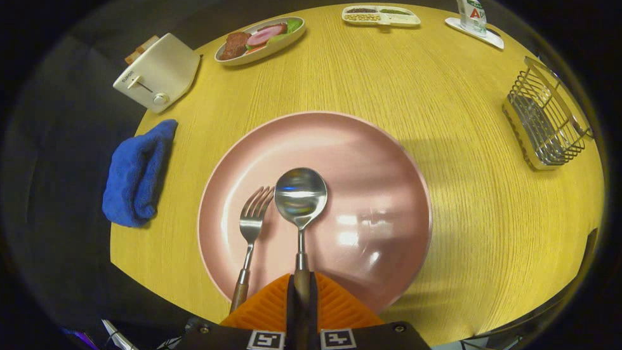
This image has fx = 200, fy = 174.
**Question:** In this picture, how far from the camera is the round pink plate at (387,168)? Use mm. No need to be exact.
**Answer:** Around 160 mm

**Question:** Tell me if the surface at (410,258) is farther away than the surface at (304,131).
**Answer:** No

**Question:** how far behind the surface at (386,196), depth-wise, is the surface at (200,65)? Use mm. No need to be exact.
**Answer:** Around 238 mm

**Question:** dist the surface at (386,196) to the round pink plate at (387,168)? Use mm. No need to be exact.
**Answer:** Around 27 mm

**Question:** Checking: how far is the surface at (369,229) from my camera right now? Use mm. No need to be exact.
**Answer:** Around 150 mm

**Question:** Give me the depth of the surface at (287,68). Use mm. No need to be exact.
**Answer:** Around 272 mm

**Question:** Less than 200 mm between the lens and the surface at (322,65)?
**Answer:** No

